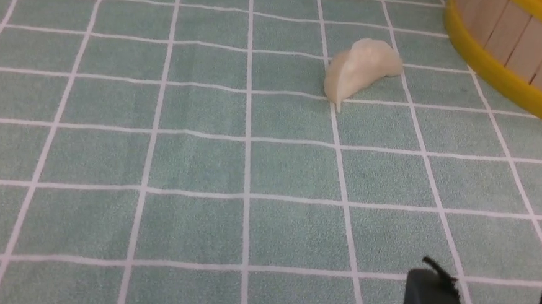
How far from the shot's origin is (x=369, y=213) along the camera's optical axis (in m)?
0.263

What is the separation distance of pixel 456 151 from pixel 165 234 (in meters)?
0.162

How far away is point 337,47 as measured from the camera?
36.0 cm

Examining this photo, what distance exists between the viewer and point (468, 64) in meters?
0.360

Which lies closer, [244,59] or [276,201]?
[276,201]

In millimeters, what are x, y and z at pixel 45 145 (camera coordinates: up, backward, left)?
(3, -269, 107)

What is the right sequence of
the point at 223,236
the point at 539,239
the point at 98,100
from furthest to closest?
the point at 98,100, the point at 539,239, the point at 223,236

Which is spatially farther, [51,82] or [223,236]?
[51,82]

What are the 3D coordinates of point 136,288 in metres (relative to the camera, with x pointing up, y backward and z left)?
(-0.054, -0.221, 0.053)

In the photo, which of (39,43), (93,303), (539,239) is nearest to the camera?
(93,303)

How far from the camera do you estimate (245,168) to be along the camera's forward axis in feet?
0.902

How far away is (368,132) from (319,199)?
59 millimetres

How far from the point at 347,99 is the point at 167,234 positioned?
0.138 metres

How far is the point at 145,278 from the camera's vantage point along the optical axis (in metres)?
0.225

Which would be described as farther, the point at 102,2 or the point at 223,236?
the point at 102,2

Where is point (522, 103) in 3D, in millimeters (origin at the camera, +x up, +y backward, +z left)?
(29, -334, -150)

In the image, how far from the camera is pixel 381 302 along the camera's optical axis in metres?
0.230

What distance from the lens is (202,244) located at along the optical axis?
24.0 centimetres

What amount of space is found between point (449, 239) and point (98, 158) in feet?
0.555

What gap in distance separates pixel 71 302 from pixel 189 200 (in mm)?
67

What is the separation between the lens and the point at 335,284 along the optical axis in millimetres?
233

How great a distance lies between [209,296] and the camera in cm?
22.2
